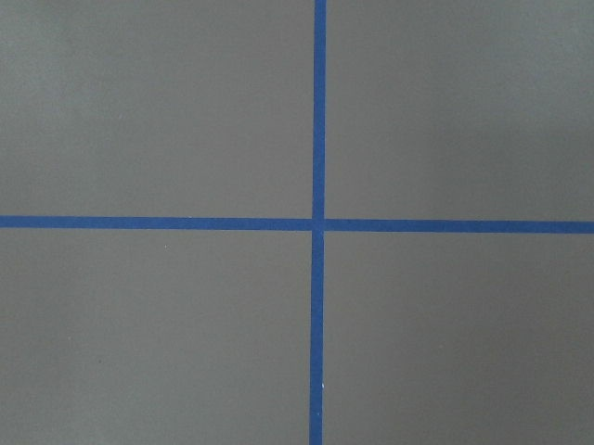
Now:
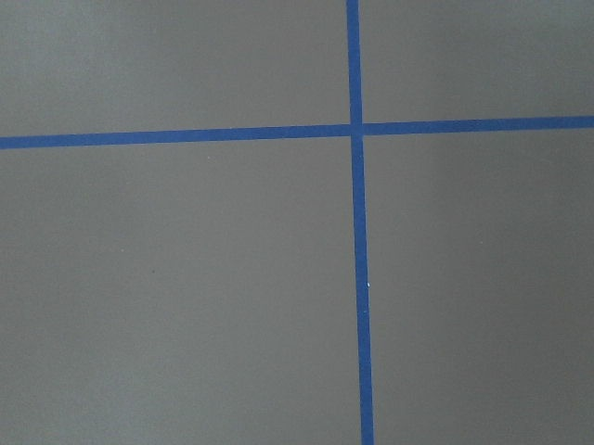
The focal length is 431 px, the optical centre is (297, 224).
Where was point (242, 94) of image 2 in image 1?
[204, 183]
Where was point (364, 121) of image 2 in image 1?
[326, 217]
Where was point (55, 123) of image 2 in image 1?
[11, 203]
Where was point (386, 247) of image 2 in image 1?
[343, 346]
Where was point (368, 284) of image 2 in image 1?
[322, 384]
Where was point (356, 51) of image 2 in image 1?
[320, 146]
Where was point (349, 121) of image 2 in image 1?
[311, 216]
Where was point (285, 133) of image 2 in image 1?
[245, 225]
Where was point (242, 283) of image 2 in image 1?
[193, 378]
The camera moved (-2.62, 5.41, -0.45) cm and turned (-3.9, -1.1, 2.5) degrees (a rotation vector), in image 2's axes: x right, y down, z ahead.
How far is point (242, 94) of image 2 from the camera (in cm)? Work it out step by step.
In image 1: (204, 183)
Lens distortion: small
Corrected for the turn = (204, 183) rotated by (3.9, 1.1, -2.5) degrees = (210, 157)
Shift in y = 157 - 94 = 63 px
Pixels from centre = 157 - 224 = -67 px
Depth = (focal length · move down - pixels from centre · move ahead) / shift = (431 · 5.41 - (-67) · (-0.45)) / 63 = (2331.71 - 30.15) / 63 = 2301.56 / 63 = 36.5 cm
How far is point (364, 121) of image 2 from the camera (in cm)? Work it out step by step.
In image 1: (326, 217)
Lens distortion: small
Corrected for the turn = (326, 217) rotated by (3.9, 1.1, -2.5) degrees = (333, 186)
Shift in y = 186 - 121 = 65 px
Pixels from centre = 186 - 224 = -38 px
Depth = (focal length · move down - pixels from centre · move ahead) / shift = (431 · 5.41 - (-38) · (-0.45)) / 65 = (2331.71 - 17.1) / 65 = 2314.61 / 65 = 35.6 cm
